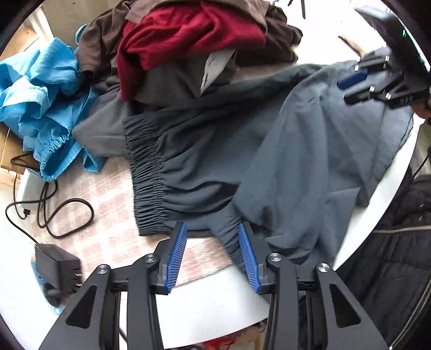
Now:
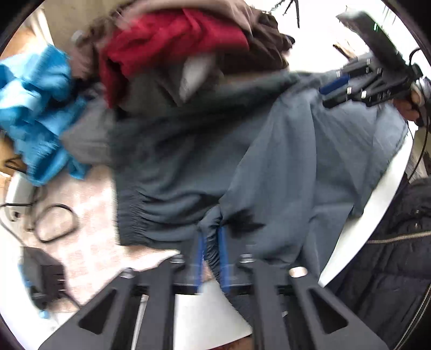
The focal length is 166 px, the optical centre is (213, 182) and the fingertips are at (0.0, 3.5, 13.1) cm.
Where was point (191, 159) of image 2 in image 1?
[211, 150]
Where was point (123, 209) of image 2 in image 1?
[142, 200]
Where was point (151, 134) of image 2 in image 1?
[170, 126]
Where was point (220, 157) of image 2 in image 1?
[238, 147]
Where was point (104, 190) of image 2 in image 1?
[123, 182]
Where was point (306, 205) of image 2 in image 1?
[319, 196]
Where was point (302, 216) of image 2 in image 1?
[316, 207]
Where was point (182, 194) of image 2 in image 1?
[203, 184]
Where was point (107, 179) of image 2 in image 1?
[125, 171]
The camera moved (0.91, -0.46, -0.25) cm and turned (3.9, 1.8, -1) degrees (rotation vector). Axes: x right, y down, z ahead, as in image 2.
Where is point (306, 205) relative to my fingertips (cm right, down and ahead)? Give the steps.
Same point in image 1: (319, 196)
Lens distortion: too large to triangulate
Depth by eye ~ 14.5 cm
Right of the camera ~ 9.2 cm
Down from the camera ~ 2.2 cm
Offset = (right, down, depth) - fingertips = (9.2, 2.2, 14.5) - (0.0, 3.5, 13.1) = (9.2, -1.3, 1.4) cm
Between the fingers? no
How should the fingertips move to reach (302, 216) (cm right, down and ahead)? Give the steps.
Same point in image 1: (316, 207)
Lens distortion: too large to triangulate
Depth by eye ~ 14.2 cm
Right of the camera ~ 8.6 cm
Down from the camera ~ 3.3 cm
Offset = (right, down, depth) - fingertips = (8.6, 3.3, 14.2) - (0.0, 3.5, 13.1) = (8.6, -0.2, 1.1) cm
Between the fingers? no
